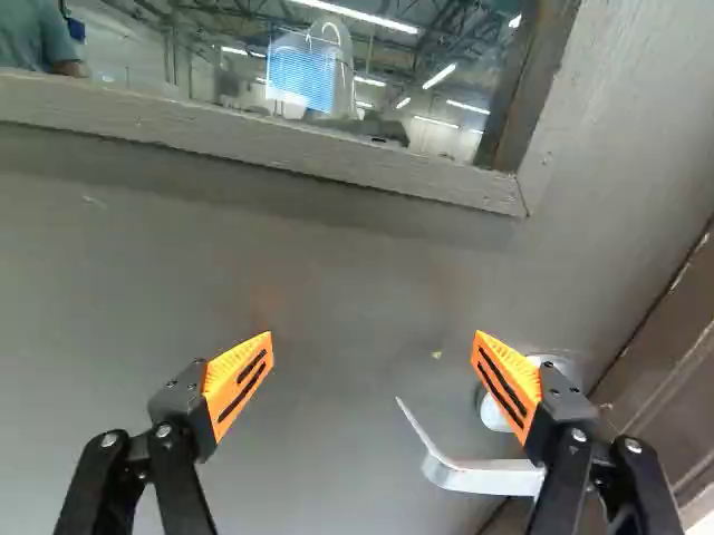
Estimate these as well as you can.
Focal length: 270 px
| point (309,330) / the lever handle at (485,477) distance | 14 cm. |
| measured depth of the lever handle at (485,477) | 16 cm. |
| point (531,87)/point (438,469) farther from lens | Point (438,469). |
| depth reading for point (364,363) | 20 cm. |
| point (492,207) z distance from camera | 15 cm. |
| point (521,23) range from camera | 13 cm. |
